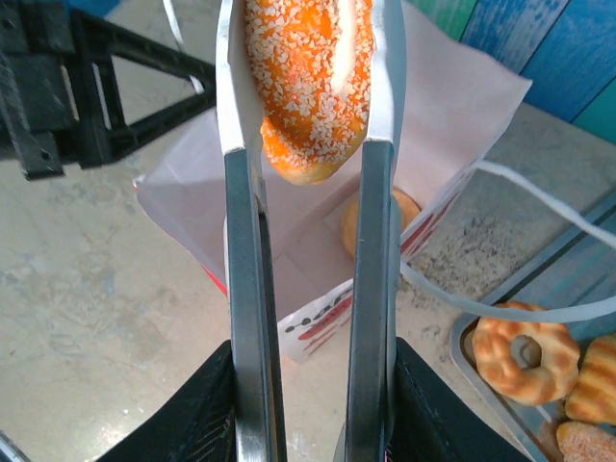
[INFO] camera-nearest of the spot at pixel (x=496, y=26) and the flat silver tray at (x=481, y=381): The flat silver tray at (x=481, y=381).
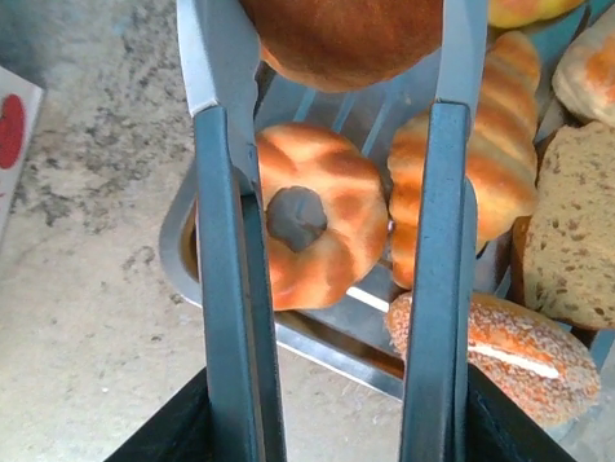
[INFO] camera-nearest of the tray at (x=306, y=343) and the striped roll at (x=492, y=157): The striped roll.
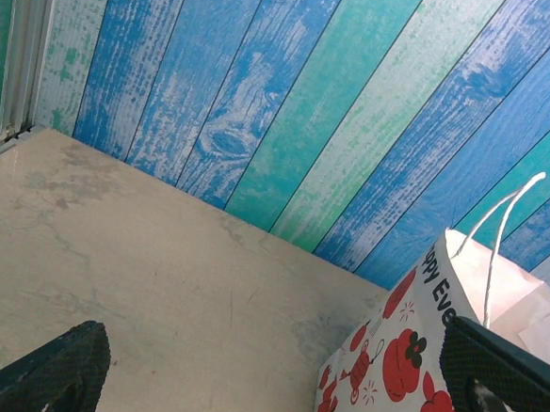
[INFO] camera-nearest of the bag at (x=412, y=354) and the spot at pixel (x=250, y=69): The bag at (x=412, y=354).
